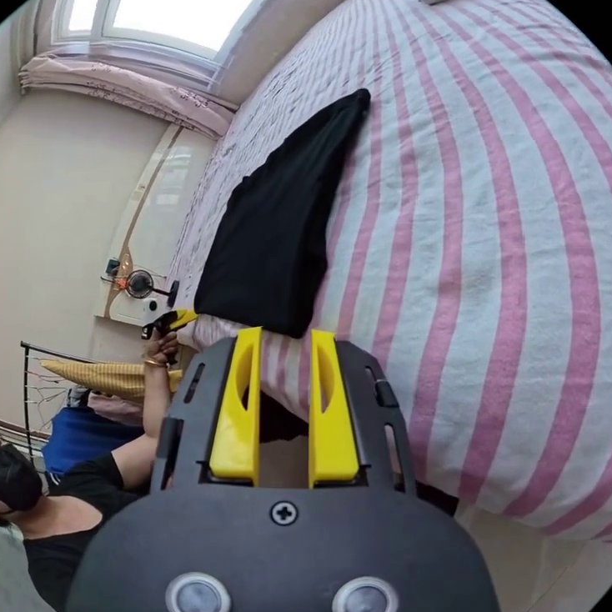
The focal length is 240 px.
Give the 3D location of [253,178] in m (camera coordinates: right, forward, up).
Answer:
(-0.160, 0.688, 0.411)

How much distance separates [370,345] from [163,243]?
2.85 meters

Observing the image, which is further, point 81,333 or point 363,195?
point 81,333

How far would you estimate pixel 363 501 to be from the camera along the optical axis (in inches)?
1.72

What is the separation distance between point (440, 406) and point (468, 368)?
0.111 ft

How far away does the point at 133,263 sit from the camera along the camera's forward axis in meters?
2.17

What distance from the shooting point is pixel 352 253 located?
27.2cm

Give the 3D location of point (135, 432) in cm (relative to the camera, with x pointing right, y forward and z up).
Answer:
(-145.1, 147.7, -103.9)

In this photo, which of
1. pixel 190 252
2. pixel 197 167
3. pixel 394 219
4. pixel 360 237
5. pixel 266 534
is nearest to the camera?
pixel 266 534

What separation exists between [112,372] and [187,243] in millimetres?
1349

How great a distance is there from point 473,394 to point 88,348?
121.18 inches

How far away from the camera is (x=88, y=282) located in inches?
76.54

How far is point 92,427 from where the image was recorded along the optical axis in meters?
1.25

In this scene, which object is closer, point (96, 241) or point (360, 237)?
point (360, 237)

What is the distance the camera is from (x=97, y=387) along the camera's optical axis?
98.2 centimetres

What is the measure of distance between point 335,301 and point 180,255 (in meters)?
2.35

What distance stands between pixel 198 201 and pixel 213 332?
7.286ft

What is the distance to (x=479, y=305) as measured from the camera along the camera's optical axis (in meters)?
0.15

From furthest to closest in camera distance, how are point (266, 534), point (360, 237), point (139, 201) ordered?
point (139, 201) → point (360, 237) → point (266, 534)

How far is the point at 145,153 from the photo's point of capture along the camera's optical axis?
91.46 inches

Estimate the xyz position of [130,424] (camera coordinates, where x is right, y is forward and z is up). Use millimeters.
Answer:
(-1605, 1590, -1046)

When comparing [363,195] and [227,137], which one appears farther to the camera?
[227,137]

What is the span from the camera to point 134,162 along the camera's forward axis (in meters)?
2.26
